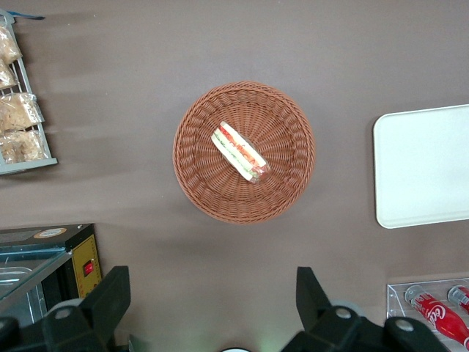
**Is the width of the woven bowl above 20 centimetres?
Options: No | Yes**
Yes

**Depth reading at the woven bowl?
Options: 18.7 centimetres | 111.3 centimetres | 33.9 centimetres | 61.4 centimetres**
61.4 centimetres

